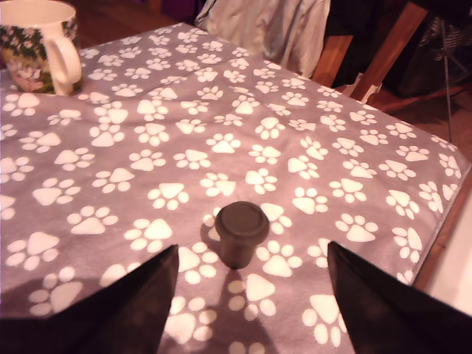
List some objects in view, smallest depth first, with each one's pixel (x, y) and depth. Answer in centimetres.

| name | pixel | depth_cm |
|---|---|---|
| black bottle stopper | [240, 226] | 21.0 |
| floral ceramic mug | [39, 41] | 32.5 |
| paw print tablecloth | [167, 127] | 34.6 |
| wooden chair | [334, 51] | 58.6 |
| beige cloth | [290, 33] | 60.7 |
| wooden chair | [412, 15] | 67.2 |

